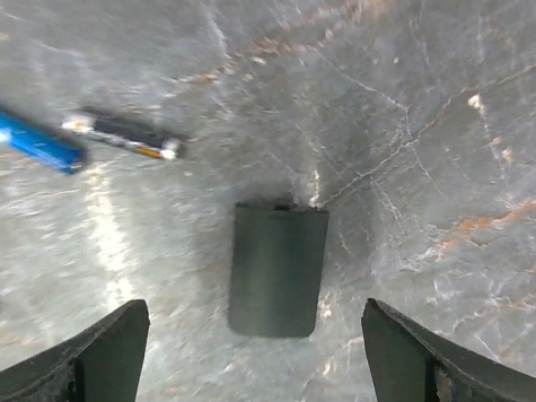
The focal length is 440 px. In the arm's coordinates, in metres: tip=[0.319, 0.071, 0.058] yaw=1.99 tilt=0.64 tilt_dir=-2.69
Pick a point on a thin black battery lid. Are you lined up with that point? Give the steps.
Thin black battery lid: pixel (278, 258)
Where the gripper would land if lowered vertically: (255, 278)
Offset right in the image ≈ 0.009 m
Offset up in the image ≈ 0.009 m
Image right, in the arm's axes = (cos(yaw), sin(yaw)) = (cos(1.99), sin(1.99)) = (-0.407, 0.913)
Image up, in the arm's axes = (-sin(yaw), cos(yaw)) = (-0.913, -0.407)
Move = offset right · image right + offset up · image up = 0.009 · (-0.407, 0.913) + 0.009 · (-0.913, -0.407) = (-0.012, 0.005) m
Target = tip + move = (0.319, 0.071) + (-0.012, 0.005) = (0.307, 0.076) m
Length of the move = √((-0.012)² + 0.005²) = 0.013 m
Lined up (within 0.02 m)? 0.013 < 0.02, so yes
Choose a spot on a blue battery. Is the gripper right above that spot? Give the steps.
Blue battery: pixel (2, 128)
Where the gripper would land if lowered vertically: (255, 278)
Offset right in the image ≈ -0.094 m
Offset up in the image ≈ 0.062 m
Image right, in the arm's axes = (cos(yaw), sin(yaw)) = (cos(1.99), sin(1.99)) = (-0.407, 0.913)
Image up, in the arm's axes = (-sin(yaw), cos(yaw)) = (-0.913, -0.407)
Move = offset right · image right + offset up · image up = -0.094 · (-0.407, 0.913) + 0.062 · (-0.913, -0.407) = (-0.018, -0.111) m
Target = tip + move = (0.319, 0.071) + (-0.018, -0.111) = (0.301, -0.040) m
Length of the move = √((-0.018)² + (-0.111)²) = 0.112 m
Lined up (within 0.02 m)? 0.112 ≥ 0.02, so no
